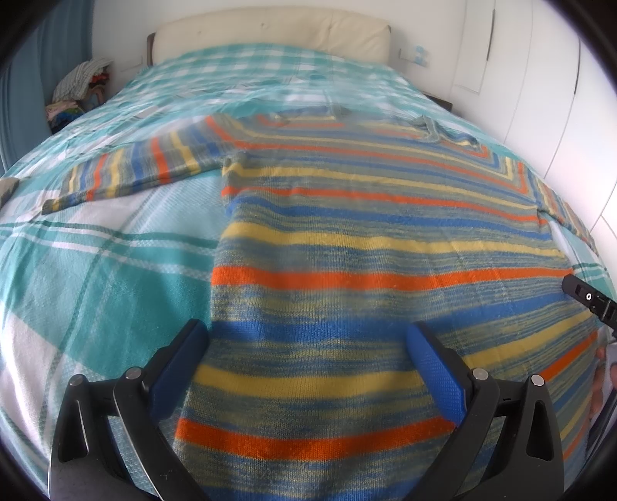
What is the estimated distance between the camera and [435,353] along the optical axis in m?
0.072

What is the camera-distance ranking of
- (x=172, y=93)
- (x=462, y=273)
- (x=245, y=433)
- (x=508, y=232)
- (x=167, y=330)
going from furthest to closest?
(x=172, y=93) > (x=508, y=232) > (x=462, y=273) > (x=167, y=330) > (x=245, y=433)

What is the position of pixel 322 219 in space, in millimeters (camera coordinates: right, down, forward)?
(10, -21, 145)

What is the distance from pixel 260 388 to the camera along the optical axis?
0.078 m

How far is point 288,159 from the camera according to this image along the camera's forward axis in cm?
19.8

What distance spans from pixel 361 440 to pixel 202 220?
0.147m

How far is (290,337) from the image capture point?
93mm

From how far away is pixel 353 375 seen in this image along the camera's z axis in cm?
8.4

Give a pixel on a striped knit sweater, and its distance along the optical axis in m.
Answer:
[366,246], 0.132 m

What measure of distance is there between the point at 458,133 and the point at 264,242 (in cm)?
42.7

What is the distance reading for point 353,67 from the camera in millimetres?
984

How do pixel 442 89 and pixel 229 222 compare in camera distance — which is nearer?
pixel 229 222

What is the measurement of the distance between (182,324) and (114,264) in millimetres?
70

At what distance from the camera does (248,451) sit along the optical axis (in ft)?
0.198

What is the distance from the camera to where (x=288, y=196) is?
0.525ft

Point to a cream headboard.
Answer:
(269, 30)

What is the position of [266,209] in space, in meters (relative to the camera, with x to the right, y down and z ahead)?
(-0.024, -0.027, 0.141)

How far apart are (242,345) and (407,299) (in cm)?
8.0

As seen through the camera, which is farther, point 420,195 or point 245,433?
point 420,195
